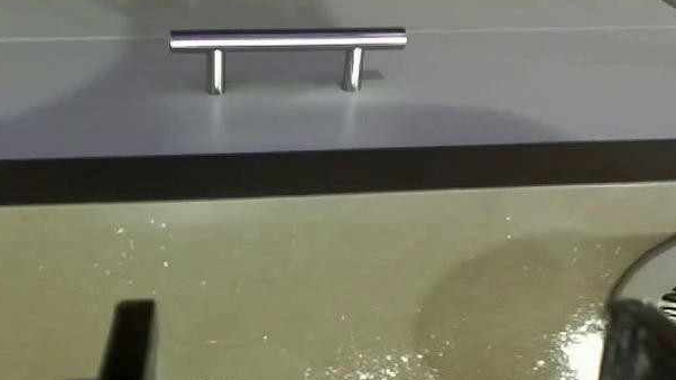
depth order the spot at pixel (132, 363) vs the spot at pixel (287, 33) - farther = The spot at pixel (287, 33)
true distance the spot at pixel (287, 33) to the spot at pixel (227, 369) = 17.8 centimeters
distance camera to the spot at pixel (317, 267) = 37.2 centimeters
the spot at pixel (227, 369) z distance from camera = 39.3 centimeters
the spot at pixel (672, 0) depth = 65.0 centimeters
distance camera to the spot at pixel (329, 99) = 45.0 centimeters
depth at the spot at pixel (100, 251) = 34.1 centimeters
